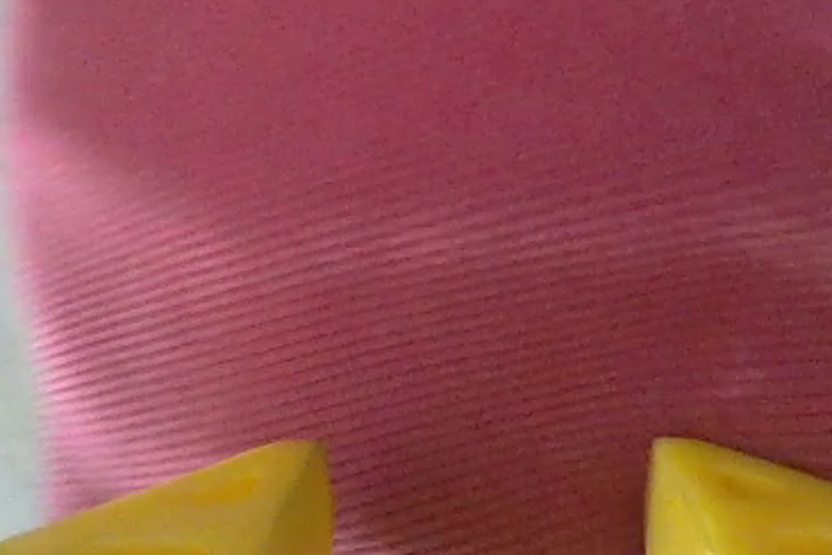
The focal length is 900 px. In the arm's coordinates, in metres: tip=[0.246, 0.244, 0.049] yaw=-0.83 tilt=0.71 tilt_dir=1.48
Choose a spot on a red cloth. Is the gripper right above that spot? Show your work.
Red cloth: at (585, 32)
Going straight down, the gripper lands at: (534, 459)
Error right in the image: about 0.003 m
Error up in the image: about 0.050 m
Image right, in the arm's axes = (cos(yaw), sin(yaw)) = (cos(-0.83), sin(-0.83)) = (0.675, -0.738)
Image up, in the arm's axes = (-sin(yaw), cos(yaw)) = (0.738, 0.675)
Move = error right * image right + error up * image up = 0.003 * (0.675, -0.738) + 0.050 * (0.738, 0.675) = (0.039, 0.032) m
Goal = tip + move = (0.246, 0.244) + (0.039, 0.032) = (0.285, 0.276) m
Length of the move = sqrt(0.039^2 + 0.032^2) = 0.050 m
Lined up (within 0.02 m)? 0.050 >= 0.02, so no
